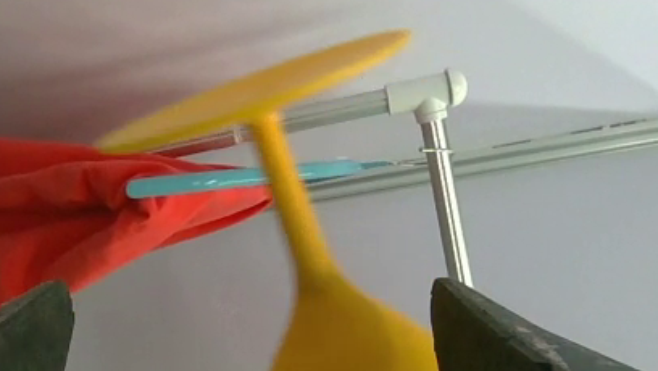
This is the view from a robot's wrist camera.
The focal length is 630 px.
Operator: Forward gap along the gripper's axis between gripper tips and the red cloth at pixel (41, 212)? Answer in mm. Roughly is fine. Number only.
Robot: 200
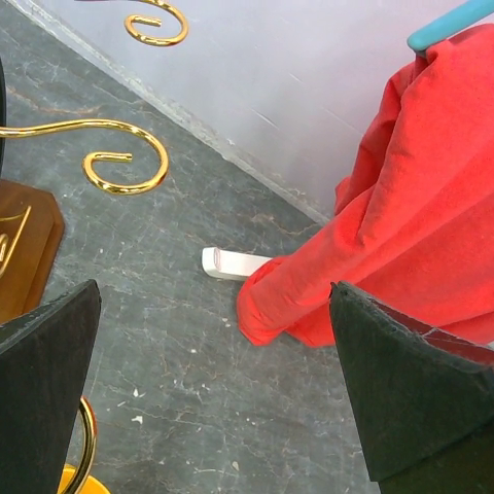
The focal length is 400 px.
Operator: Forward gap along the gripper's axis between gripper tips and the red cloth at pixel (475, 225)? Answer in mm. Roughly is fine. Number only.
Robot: 110
